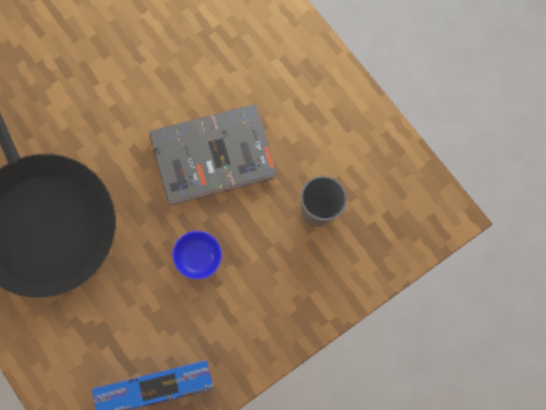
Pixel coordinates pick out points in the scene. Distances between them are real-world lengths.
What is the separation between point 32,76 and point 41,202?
0.763 feet

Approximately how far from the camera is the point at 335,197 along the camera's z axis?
1.50m

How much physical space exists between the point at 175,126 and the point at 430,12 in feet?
4.51

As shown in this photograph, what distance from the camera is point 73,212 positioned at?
58.89 inches

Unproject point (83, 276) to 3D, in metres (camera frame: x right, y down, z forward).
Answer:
(-0.304, 0.115, 1.444)

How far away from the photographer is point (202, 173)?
4.954 ft

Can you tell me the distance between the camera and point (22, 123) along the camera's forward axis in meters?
1.53

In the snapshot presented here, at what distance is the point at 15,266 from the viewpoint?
1.46 meters

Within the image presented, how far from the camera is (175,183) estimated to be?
1501mm

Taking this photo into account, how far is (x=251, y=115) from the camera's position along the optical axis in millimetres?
1546

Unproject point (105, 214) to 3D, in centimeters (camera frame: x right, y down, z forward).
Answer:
(-27.6, 1.6, 148.4)

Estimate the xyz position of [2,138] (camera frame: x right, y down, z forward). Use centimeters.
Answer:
(-44.6, -10.9, 146.8)

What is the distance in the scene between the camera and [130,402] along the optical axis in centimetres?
139.0

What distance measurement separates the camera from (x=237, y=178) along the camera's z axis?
151.4 cm
